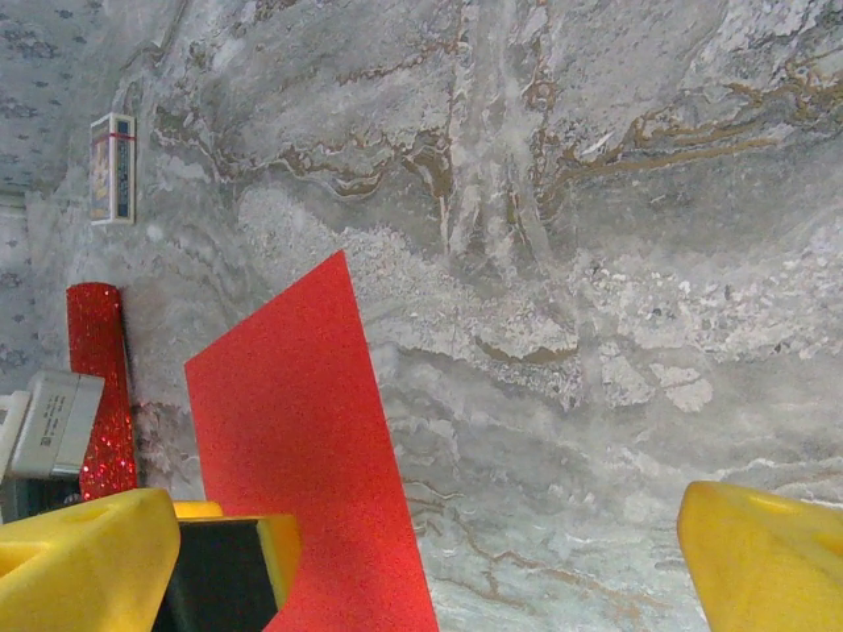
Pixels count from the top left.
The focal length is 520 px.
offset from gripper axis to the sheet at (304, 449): left: 0.061 m and down: 0.103 m
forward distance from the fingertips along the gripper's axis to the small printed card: 0.359 m
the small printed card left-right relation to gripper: left
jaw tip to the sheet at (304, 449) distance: 0.185 m
